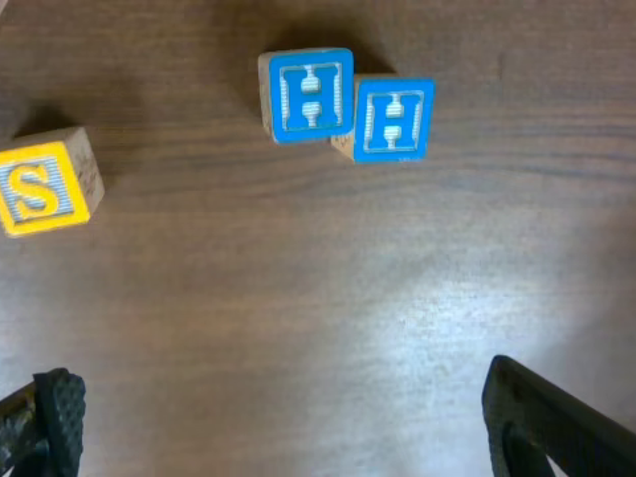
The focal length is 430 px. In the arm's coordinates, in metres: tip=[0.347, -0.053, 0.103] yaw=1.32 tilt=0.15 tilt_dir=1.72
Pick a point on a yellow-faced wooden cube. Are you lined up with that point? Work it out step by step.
Yellow-faced wooden cube: at (40, 178)
Spot straight below the gripper: (232, 216)
Gap right in the picture ≈ -0.069 m
Gap up in the picture ≈ 0.029 m
Picture right, in the arm's axes = (cos(yaw), sin(yaw)) = (cos(1.32), sin(1.32)) = (0.248, 0.969)
Picture up, in the arm's axes = (-sin(yaw), cos(yaw)) = (-0.969, 0.248)
Move = gap right · picture right + gap up · picture up = -0.069 · (0.248, 0.969) + 0.029 · (-0.969, 0.248) = (-0.045, -0.060) m
Target = tip + move = (0.347, -0.053) + (-0.045, -0.060) = (0.302, -0.113) m
Length of the move = √((-0.045)² + (-0.060)²) = 0.075 m
Lined up (within 0.02 m)? 0.075 ≥ 0.02, so no
